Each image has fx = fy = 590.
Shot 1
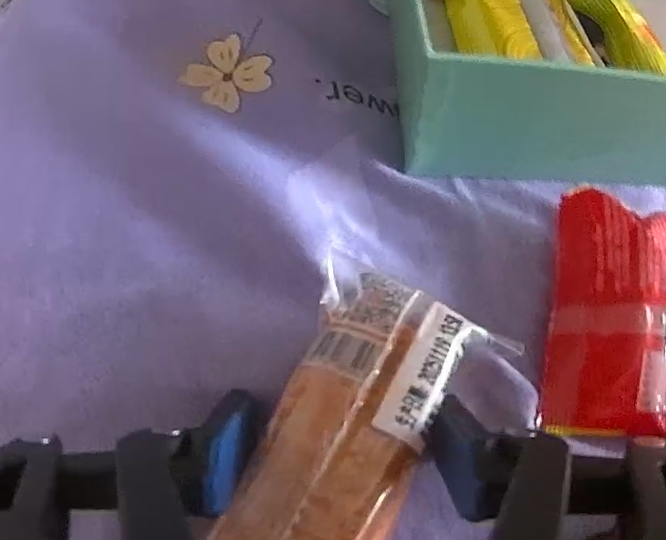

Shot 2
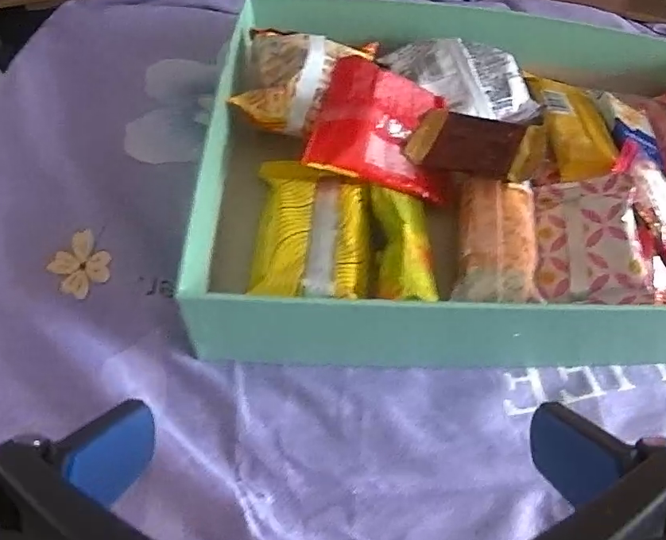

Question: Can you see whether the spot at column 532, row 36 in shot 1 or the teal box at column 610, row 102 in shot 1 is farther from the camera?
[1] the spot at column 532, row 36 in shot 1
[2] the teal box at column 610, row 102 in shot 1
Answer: 1

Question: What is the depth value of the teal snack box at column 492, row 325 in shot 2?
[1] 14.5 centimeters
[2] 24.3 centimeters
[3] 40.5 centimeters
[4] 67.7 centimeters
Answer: 2

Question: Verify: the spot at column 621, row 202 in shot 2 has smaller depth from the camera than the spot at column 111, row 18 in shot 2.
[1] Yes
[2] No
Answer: 1

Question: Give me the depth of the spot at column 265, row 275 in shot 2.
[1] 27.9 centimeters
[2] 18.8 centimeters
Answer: 1

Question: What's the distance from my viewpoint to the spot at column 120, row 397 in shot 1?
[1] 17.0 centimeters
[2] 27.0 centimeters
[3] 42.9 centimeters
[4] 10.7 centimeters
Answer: 1

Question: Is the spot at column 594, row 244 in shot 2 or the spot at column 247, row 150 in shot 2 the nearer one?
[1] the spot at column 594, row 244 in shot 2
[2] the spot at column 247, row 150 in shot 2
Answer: 1

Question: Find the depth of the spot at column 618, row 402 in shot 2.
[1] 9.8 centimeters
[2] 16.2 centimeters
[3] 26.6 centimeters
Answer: 3

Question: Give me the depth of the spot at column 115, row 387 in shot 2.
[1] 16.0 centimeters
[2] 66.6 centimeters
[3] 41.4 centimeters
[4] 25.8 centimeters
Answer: 4

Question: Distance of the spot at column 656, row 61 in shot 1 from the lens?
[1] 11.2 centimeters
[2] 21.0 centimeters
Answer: 2

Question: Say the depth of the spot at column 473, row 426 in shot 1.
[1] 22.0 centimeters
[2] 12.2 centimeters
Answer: 2

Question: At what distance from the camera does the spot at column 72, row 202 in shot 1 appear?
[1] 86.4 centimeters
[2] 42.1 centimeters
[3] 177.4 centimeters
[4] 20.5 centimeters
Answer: 4

